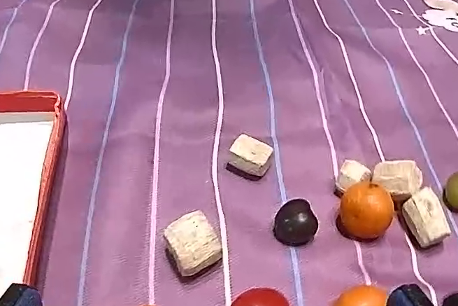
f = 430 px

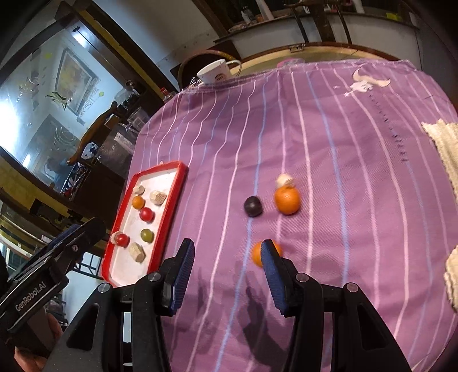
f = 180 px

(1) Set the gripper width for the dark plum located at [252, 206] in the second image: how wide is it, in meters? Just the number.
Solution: 0.025
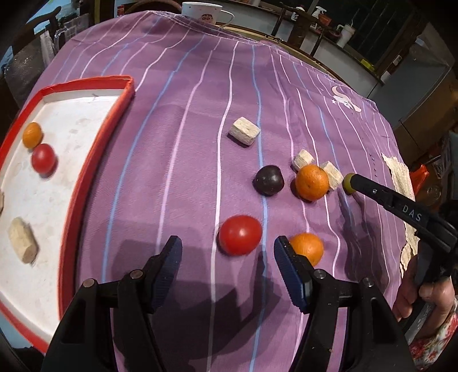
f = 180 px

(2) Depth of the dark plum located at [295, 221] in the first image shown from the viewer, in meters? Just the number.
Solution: 0.257
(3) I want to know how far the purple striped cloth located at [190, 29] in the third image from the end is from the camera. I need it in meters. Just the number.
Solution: 0.417
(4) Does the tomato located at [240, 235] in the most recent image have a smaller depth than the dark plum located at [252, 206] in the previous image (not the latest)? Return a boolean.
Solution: true
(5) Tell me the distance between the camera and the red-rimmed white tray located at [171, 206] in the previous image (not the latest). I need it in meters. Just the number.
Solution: 0.319
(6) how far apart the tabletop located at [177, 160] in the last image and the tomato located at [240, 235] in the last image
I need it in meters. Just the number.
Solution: 0.088
